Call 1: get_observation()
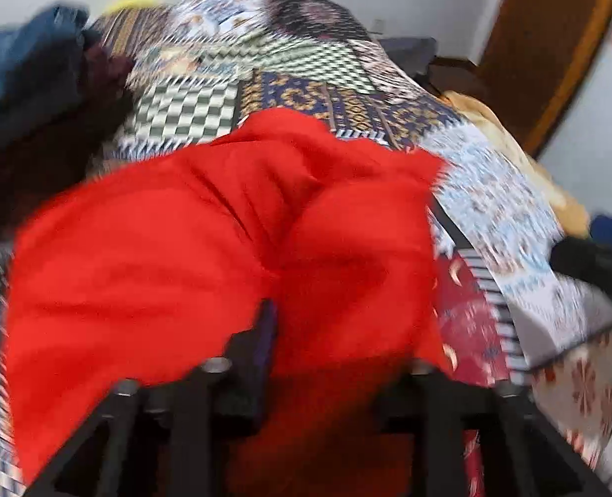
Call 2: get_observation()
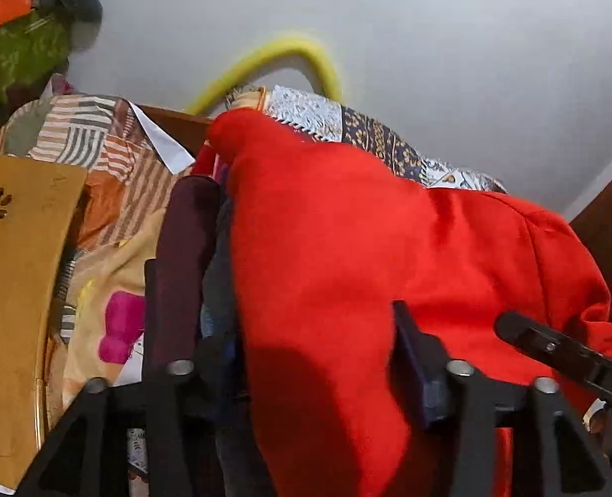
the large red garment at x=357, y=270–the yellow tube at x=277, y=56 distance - 119.2 centimetres
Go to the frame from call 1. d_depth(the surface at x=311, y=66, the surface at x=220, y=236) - 30.6 centimetres
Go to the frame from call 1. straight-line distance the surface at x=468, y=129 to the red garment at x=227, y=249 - 30.3 centimetres
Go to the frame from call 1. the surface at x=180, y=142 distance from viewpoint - 27.8 centimetres
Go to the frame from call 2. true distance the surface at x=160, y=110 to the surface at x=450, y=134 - 126.4 centimetres
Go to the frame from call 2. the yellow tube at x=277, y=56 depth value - 100.5 centimetres
